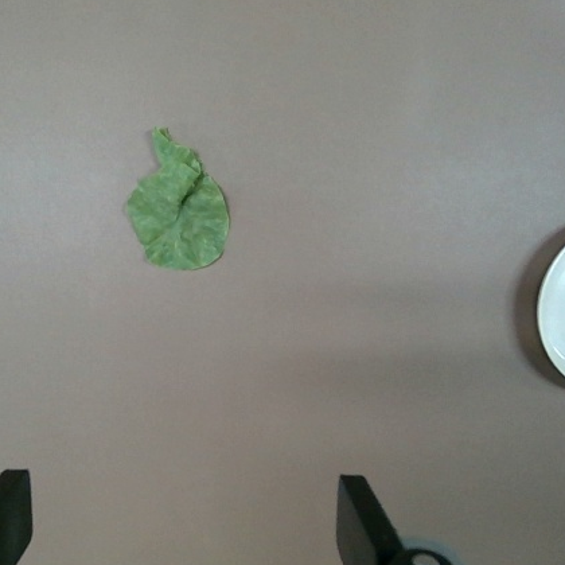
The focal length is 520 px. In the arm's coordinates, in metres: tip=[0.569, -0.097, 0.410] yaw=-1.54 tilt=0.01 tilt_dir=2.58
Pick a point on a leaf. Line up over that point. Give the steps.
Leaf: at (176, 206)
Going straight down, the gripper lands at: (211, 323)
Offset right in the image ≈ -0.034 m
Offset up in the image ≈ 0.127 m
Image right, in the arm's axes = (cos(yaw), sin(yaw)) = (cos(-1.54), sin(-1.54)) = (0.031, -1.000)
Image up, in the arm's axes = (-sin(yaw), cos(yaw)) = (1.000, 0.031)
Move = offset right × image right + offset up × image up = -0.034 × (0.031, -1.000) + 0.127 × (1.000, 0.031) = (0.126, 0.038) m
Goal = tip + move = (0.569, -0.097) + (0.126, 0.038) = (0.695, -0.059) m
Length of the move = √(0.126² + 0.038²) = 0.132 m
Lined up before moving (within 0.02 m)? 0.132 ≥ 0.02, so no
